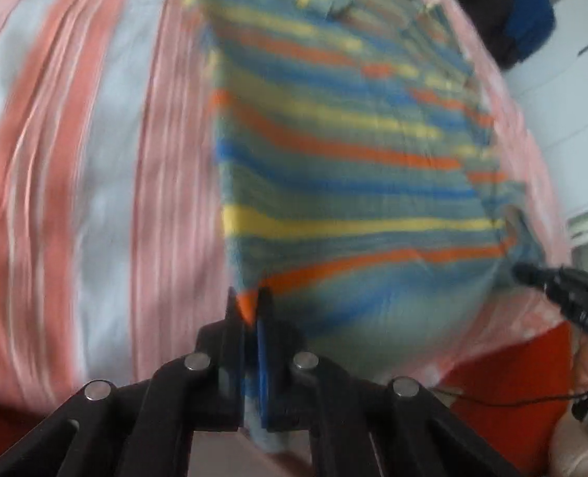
How much is the distance from the pink-and-white striped bedsheet at (15, 131) to the small striped knit garment at (354, 131)? Answer: 0.219 m
how far between point (80, 381) and point (29, 295) Answer: 0.044 m
Looking at this photo, what's the depth of the small striped knit garment at (354, 131)? Answer: 0.227 m
need distance point (402, 58) to point (180, 407) Answer: 0.357 m
